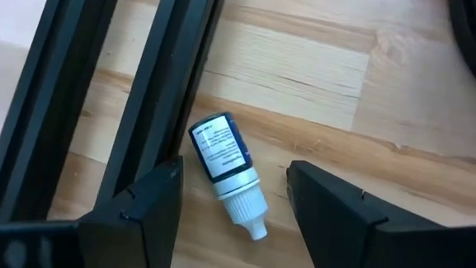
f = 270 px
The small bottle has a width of 17 millimetres.
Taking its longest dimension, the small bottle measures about 51 millimetres.
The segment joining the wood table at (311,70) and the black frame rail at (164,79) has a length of 62 millimetres.
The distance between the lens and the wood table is 112 millimetres.
